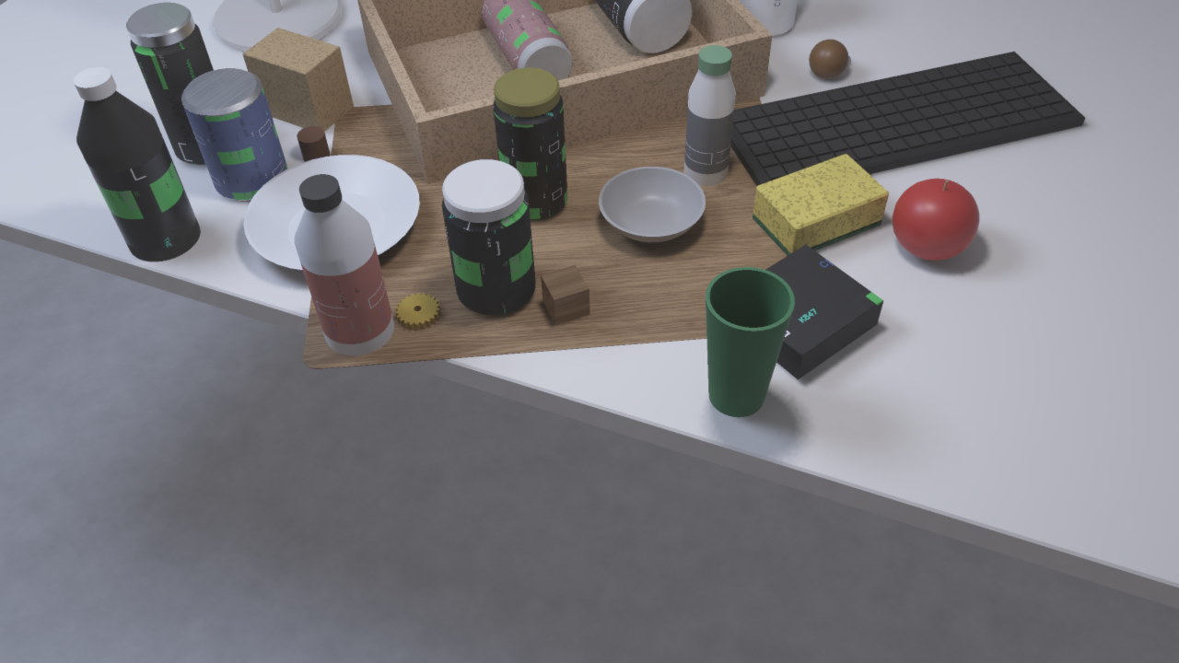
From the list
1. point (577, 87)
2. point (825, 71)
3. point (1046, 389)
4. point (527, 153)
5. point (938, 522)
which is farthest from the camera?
point (825, 71)

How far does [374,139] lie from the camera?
1.069m

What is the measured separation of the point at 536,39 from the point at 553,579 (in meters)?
0.935

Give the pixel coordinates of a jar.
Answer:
(489, 237)

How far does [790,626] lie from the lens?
5.275 feet

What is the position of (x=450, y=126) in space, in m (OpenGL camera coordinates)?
(-0.134, 0.198, -0.980)

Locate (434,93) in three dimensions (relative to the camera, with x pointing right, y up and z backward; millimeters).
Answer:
(-171, 263, -1117)

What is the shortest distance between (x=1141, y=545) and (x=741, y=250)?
406mm

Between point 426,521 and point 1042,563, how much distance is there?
118.8 centimetres

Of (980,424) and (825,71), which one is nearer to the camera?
(980,424)

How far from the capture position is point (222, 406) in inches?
76.02

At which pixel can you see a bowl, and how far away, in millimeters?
(651, 203), 985 millimeters

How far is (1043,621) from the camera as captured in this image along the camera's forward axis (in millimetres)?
1605

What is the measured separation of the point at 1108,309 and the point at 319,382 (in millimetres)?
1461

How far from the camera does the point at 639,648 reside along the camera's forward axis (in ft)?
5.213

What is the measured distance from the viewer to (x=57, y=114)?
111.3 cm

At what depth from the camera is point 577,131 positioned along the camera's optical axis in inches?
41.04

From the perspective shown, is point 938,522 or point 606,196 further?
point 606,196

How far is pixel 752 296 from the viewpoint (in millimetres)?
782
